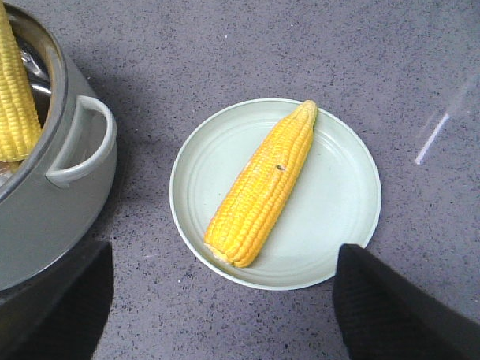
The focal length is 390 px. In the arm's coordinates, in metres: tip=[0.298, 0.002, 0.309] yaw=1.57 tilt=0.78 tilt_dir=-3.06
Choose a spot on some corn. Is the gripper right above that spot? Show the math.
Corn: at (240, 225)
Spot straight below the gripper: (244, 318)
Offset right in the picture ≈ -0.002 m
Offset up in the picture ≈ 0.069 m
Picture right, in the arm's axes = (cos(yaw), sin(yaw)) = (cos(1.57), sin(1.57)) = (0.001, 1.000)
Picture up, in the arm's axes = (-sin(yaw), cos(yaw)) = (-1.000, 0.001)
Move = offset right × picture right + offset up × picture up = -0.002 × (0.001, 1.000) + 0.069 × (-1.000, 0.001) = (-0.069, -0.002) m
New position = tip + move = (0.298, 0.002) + (-0.069, -0.002) = (0.229, 0.000) m
Length of the move = √((-0.069)² + (-0.002)²) = 0.069 m
Lined up (within 0.02 m)? 0.069 ≥ 0.02, so no
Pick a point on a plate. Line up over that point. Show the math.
Plate: at (332, 209)
Spot straight below the gripper: (244, 318)
Offset right in the picture ≈ 0.083 m
Offset up in the picture ≈ 0.095 m
Picture right, in the arm's axes = (cos(yaw), sin(yaw)) = (cos(1.57), sin(1.57)) = (0.001, 1.000)
Picture up, in the arm's axes = (-sin(yaw), cos(yaw)) = (-1.000, 0.001)
Move = offset right × picture right + offset up × picture up = 0.083 × (0.001, 1.000) + 0.095 × (-1.000, 0.001) = (-0.095, 0.083) m
New position = tip + move = (0.298, 0.002) + (-0.095, 0.083) = (0.203, 0.085) m
Length of the move = √((-0.095)² + 0.083²) = 0.126 m
Lined up already (within 0.02 m)? 0.126 ≥ 0.02, so no
